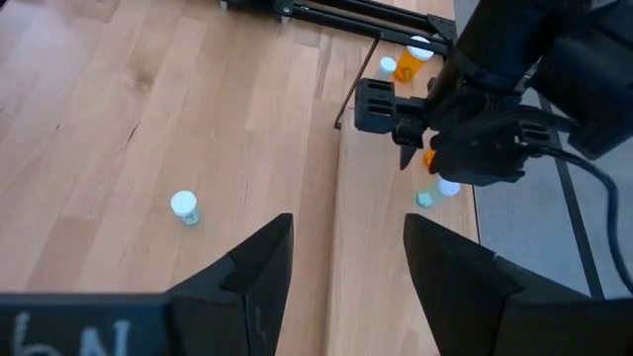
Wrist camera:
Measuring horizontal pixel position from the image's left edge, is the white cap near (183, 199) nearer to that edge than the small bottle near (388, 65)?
yes
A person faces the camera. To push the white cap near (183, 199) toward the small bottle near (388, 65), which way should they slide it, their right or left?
left
